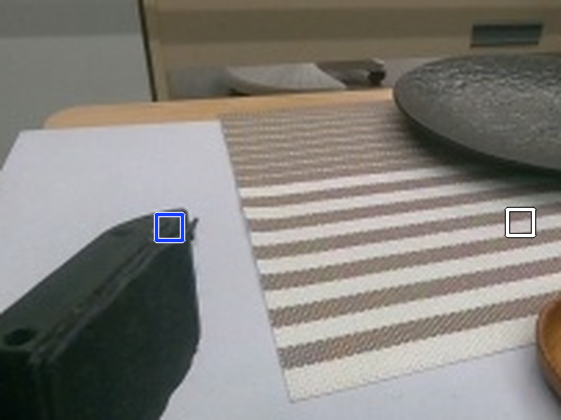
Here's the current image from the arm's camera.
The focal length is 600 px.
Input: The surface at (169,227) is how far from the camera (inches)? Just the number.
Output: 3.6
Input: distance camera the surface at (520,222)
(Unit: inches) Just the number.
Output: 11.5
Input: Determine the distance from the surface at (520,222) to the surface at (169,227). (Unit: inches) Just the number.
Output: 9.6
